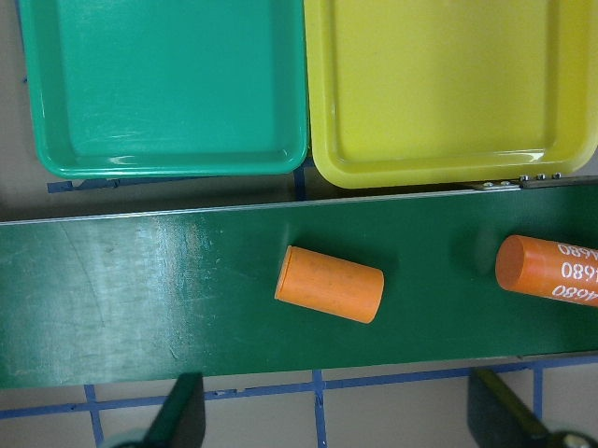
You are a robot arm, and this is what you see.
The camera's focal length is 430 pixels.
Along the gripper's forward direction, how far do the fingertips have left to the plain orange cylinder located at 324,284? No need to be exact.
Approximately 0.19 m.
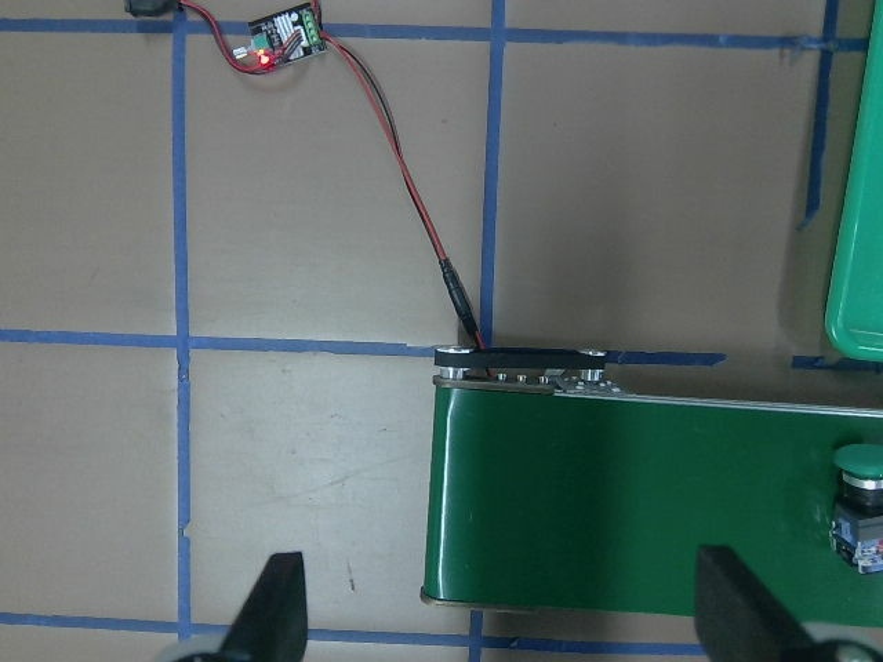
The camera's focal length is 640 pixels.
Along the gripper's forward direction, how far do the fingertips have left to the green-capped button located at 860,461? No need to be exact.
Approximately 0.26 m.
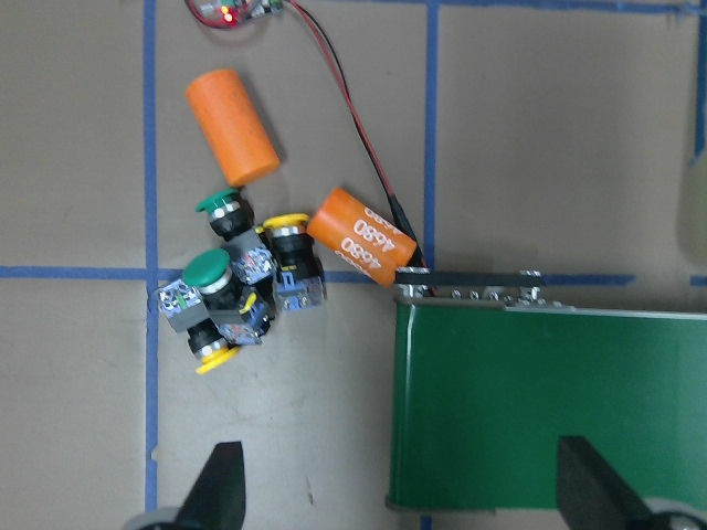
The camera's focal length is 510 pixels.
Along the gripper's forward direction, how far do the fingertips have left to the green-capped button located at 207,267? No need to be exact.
Approximately 0.22 m.
